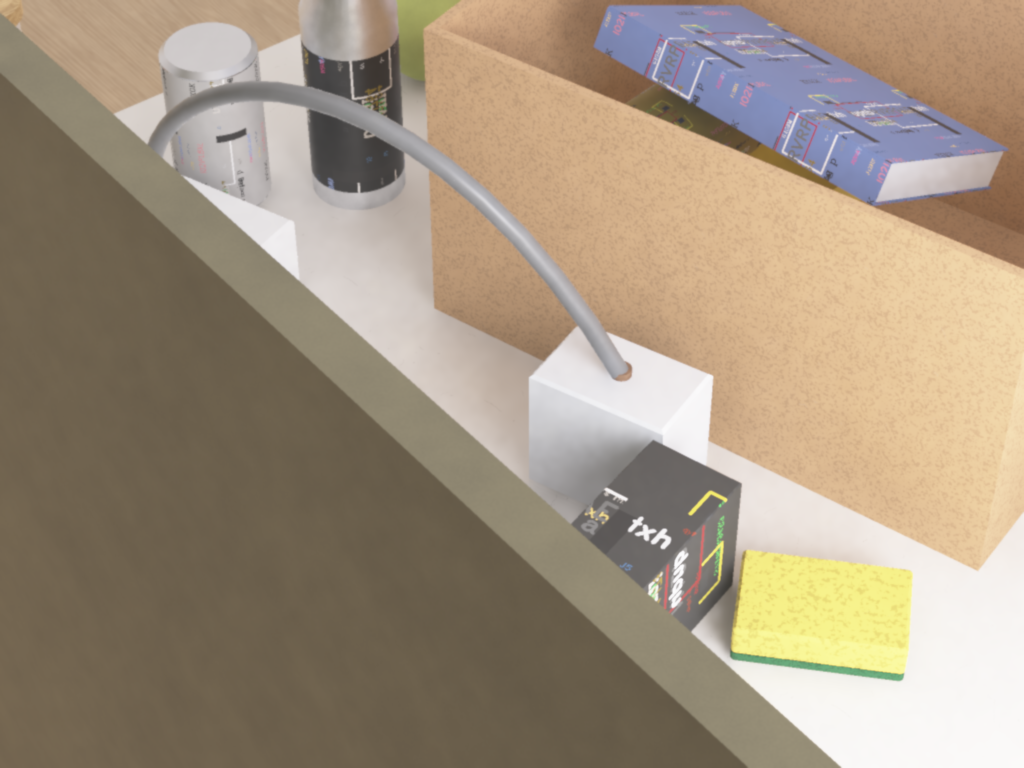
the book at pixel (801, 101) range from camera (m):
1.30
farther one between the sponge at pixel (822, 615) and the can at pixel (224, 132):
can
point (808, 7) distance to camera (m):
1.51
point (421, 179) depth (from camera) (m):
1.56
